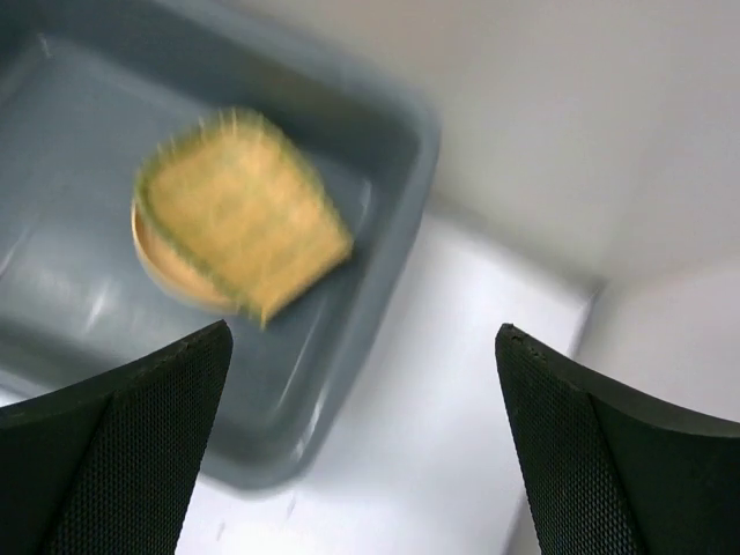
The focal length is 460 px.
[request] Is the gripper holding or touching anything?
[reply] No, the gripper's fingers are open with nothing between them.
[request] The bin wall near <380, 267>: less than 10 inches from camera? Return a boolean.
[reply] False
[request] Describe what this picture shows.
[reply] A blurry view from above shows a grey bin on a white surface with a yellowish, green-edged item resting on a round tan object inside it, and two dark gripper fingers in the foreground.
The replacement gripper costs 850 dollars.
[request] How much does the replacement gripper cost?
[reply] It costs 850 dollars.
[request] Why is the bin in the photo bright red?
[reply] The bin isn't red; it is grey.
